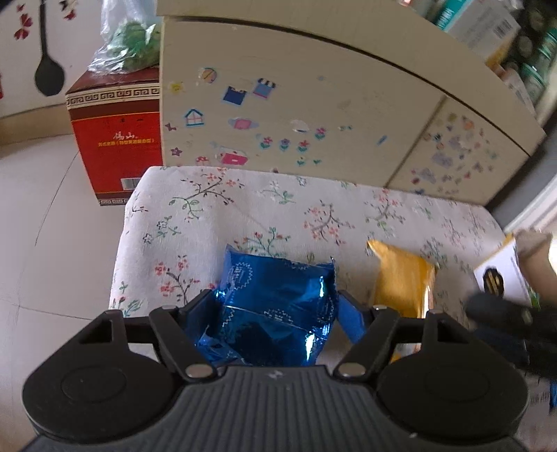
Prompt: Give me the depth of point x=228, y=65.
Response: Somewhere near 171 mm.

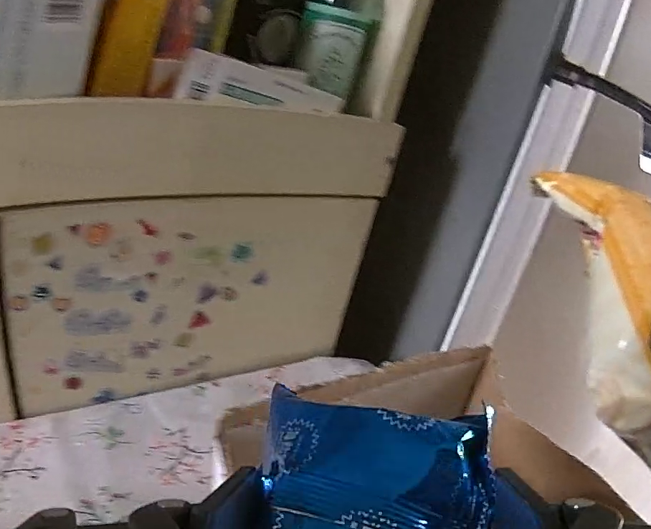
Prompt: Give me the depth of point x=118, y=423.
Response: Somewhere near 331 mm.

